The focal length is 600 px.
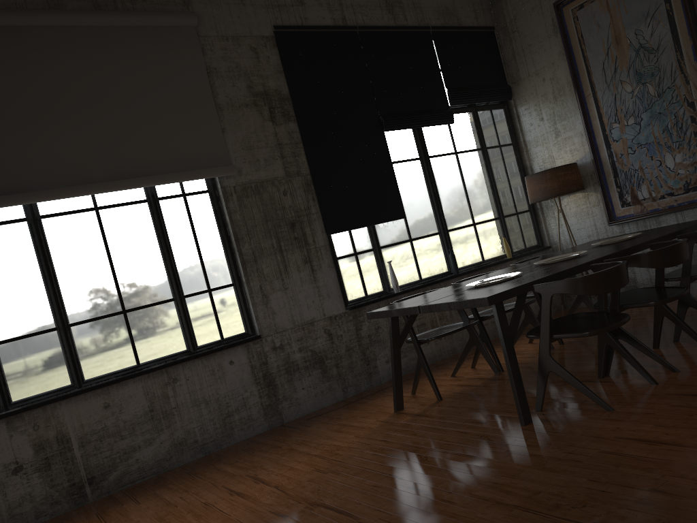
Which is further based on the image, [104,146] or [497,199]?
[497,199]

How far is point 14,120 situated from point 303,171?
2.96 meters

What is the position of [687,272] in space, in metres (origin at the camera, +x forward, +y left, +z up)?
(5.54, -3.11, 0.08)

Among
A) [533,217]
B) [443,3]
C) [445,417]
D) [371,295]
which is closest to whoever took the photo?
[445,417]

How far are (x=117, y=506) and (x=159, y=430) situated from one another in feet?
2.88

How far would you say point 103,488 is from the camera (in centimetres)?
551

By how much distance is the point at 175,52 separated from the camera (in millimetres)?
6297

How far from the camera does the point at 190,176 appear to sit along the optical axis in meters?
6.14

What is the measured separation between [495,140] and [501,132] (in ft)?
0.68

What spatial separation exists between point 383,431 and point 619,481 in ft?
7.77

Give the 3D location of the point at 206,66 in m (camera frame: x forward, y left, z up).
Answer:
(6.53, 1.54, 2.32)

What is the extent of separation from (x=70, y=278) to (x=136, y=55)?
2.33 meters

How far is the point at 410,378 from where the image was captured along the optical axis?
23.4 feet

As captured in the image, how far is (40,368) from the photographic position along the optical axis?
17.9ft

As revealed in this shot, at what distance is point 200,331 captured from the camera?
6258 millimetres

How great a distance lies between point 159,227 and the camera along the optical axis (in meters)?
6.13

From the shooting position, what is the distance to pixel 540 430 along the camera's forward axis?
14.1 feet

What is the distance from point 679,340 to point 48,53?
257 inches

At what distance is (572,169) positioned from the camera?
8.11 metres

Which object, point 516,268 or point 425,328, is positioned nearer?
point 516,268

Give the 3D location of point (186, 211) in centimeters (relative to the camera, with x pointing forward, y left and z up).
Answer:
(633, 170, 73)

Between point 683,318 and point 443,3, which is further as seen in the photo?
point 443,3

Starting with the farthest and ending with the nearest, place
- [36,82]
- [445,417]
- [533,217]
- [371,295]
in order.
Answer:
[533,217] → [371,295] → [36,82] → [445,417]
